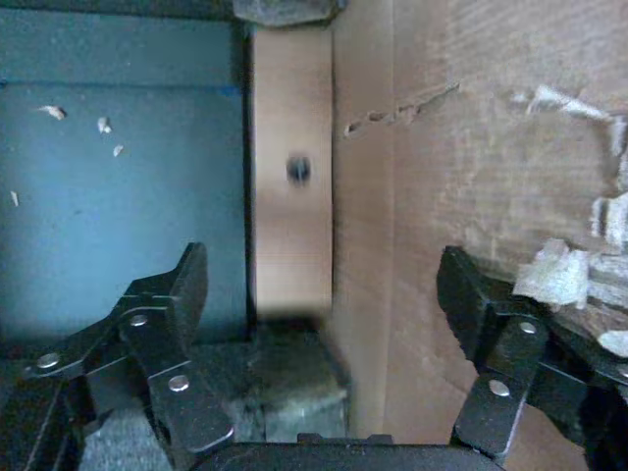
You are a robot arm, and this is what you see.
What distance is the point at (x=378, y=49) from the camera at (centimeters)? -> 21.3 centimeters
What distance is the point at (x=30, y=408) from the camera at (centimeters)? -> 7.8 centimeters
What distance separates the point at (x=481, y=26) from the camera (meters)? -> 0.146 meters
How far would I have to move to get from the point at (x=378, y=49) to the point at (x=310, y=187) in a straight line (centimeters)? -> 9.5 centimeters
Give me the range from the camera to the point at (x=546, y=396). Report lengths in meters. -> 0.103 meters
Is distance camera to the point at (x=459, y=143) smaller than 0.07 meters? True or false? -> False
